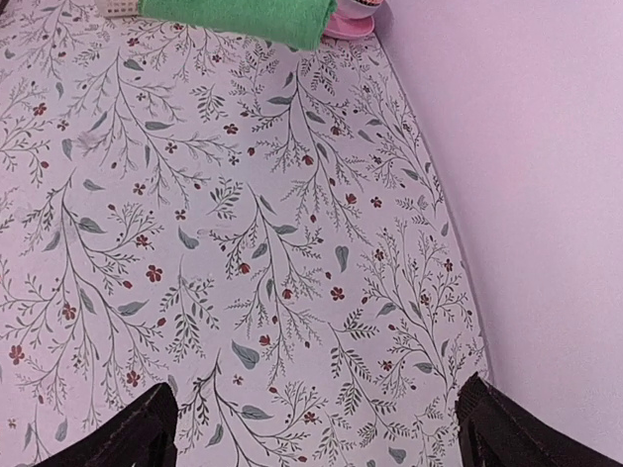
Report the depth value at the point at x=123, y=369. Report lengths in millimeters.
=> 264 millimeters.
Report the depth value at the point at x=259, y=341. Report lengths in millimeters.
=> 327 millimeters.
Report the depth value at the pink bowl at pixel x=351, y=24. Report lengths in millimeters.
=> 560 millimeters.
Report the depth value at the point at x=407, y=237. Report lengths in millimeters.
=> 452 millimeters.
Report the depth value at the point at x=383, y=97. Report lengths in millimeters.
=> 536 millimeters.
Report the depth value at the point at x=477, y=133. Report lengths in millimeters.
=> 462 millimeters.
